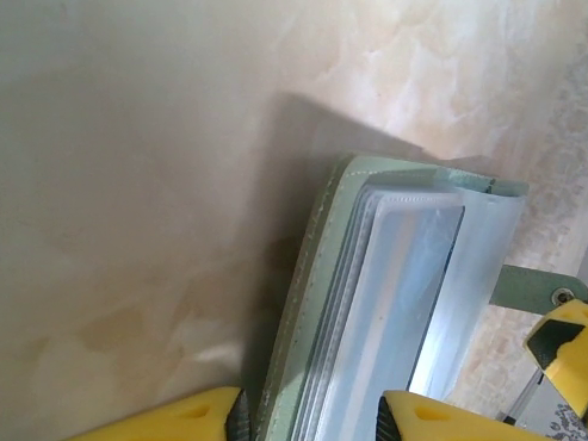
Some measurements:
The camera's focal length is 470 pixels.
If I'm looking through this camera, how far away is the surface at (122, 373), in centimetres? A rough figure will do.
7 centimetres, roughly.
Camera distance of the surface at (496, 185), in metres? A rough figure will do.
Approximately 0.17 metres.
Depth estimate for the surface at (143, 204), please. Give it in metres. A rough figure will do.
It's about 0.07 metres away.
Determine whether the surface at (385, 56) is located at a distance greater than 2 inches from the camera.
yes
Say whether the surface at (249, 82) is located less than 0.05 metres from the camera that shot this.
no
